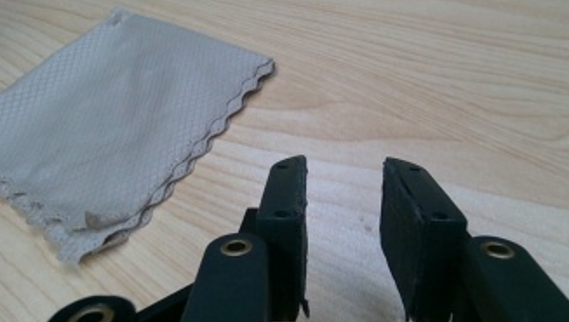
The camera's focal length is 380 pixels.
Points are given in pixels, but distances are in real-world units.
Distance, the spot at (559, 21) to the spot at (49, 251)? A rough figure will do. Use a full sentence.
Measured in 3D, the distance from the spot at (559, 21) to the spot at (49, 251) is 26 cm.
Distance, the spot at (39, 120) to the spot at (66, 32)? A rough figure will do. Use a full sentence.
Measured in 3D, the distance from the spot at (39, 120) to the spot at (66, 32) is 9 cm.
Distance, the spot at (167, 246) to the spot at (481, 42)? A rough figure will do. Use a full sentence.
Measured in 3D, the distance from the spot at (167, 246) to the spot at (481, 42) is 18 cm.
